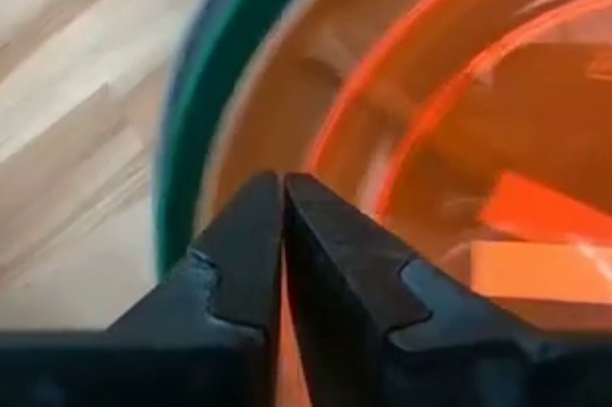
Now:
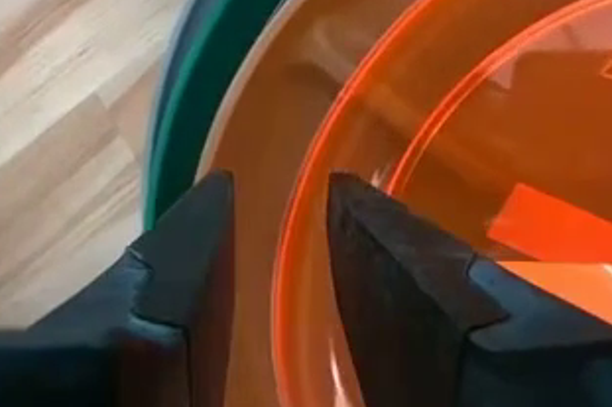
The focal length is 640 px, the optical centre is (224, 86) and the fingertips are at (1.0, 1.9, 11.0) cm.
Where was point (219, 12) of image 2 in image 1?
[231, 9]
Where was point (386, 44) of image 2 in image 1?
[387, 40]
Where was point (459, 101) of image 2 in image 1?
[453, 96]
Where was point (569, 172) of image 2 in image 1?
[554, 161]
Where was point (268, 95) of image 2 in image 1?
[279, 87]
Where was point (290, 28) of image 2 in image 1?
[301, 24]
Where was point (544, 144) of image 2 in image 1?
[528, 134]
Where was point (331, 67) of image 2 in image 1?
[337, 62]
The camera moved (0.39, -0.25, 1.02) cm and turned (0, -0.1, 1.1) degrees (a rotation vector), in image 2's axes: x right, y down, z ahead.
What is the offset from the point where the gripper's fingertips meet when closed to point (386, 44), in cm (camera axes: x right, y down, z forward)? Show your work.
In image 1: (387, 40)
Lens distortion: small
With the camera's turn undone = (387, 40) rotated by (0, 0.1, -1.1) degrees = (387, 37)
Parallax in y = 37 - 44 = -7 px, too small to triangulate
Estimated depth ≈ 11.9 cm
Right of the camera = (x - centre x) × depth / focal length = (386 - 224) × 11.9 / 640 = 3.0 cm
Down from the camera = (y - centre y) × depth / focal length = (44 - 86) × 11.9 / 640 = -0.8 cm
From the fingertips = (right, down, depth) - fingertips = (3.0, -0.8, 11.9) - (1.0, 1.9, 11.0) = (2.0, -2.7, 0.9) cm
Between the fingers? no
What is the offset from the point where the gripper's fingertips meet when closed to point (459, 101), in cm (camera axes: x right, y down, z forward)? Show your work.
In image 1: (453, 96)
Lens distortion: small
With the camera's turn undone = (453, 96) rotated by (0, 0.1, -1.1) degrees = (454, 92)
Parallax in y = 92 - 101 = -9 px, too small to triangulate
Estimated depth ≈ 12.1 cm
Right of the camera = (x - centre x) × depth / focal length = (459 - 224) × 12.1 / 640 = 4.4 cm
Down from the camera = (y - centre y) × depth / focal length = (101 - 86) × 12.1 / 640 = 0.3 cm
From the fingertips = (right, down, depth) - fingertips = (4.4, 0.3, 12.1) - (1.0, 1.9, 11.0) = (3.4, -1.6, 1.1) cm
Between the fingers? no
